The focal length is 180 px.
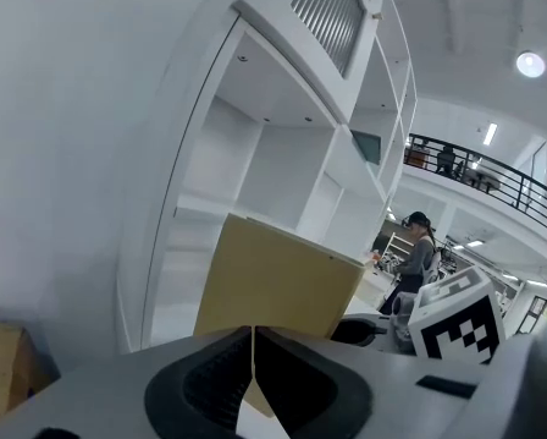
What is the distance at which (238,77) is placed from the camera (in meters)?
0.285

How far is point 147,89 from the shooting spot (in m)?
0.287

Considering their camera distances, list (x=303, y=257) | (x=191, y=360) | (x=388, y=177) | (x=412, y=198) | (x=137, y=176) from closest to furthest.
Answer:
(x=191, y=360)
(x=303, y=257)
(x=137, y=176)
(x=388, y=177)
(x=412, y=198)

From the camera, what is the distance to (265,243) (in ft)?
0.574

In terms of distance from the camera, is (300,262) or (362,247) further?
(362,247)

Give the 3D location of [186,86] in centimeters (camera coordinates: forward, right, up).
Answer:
(16.5, -9.0, 14.7)

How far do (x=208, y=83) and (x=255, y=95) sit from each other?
0.204m

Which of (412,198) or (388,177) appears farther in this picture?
(412,198)

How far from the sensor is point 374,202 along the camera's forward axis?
0.943 meters

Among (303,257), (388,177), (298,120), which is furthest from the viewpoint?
(388,177)

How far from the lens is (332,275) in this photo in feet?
0.498

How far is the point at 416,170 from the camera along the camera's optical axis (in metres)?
3.291

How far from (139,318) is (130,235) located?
133mm

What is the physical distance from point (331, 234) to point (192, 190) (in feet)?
2.754

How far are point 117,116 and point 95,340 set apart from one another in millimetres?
622

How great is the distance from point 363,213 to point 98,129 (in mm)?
1105

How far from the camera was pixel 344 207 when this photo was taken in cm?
103.7

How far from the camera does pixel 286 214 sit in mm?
411

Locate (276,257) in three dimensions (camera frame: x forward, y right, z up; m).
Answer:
(0.170, 0.003, -0.035)

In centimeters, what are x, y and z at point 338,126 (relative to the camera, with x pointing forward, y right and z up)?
(36.8, 14.0, 19.6)

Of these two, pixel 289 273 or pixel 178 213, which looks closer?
pixel 289 273

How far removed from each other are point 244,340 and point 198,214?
0.572 feet

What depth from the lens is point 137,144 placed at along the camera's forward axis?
1.029 feet
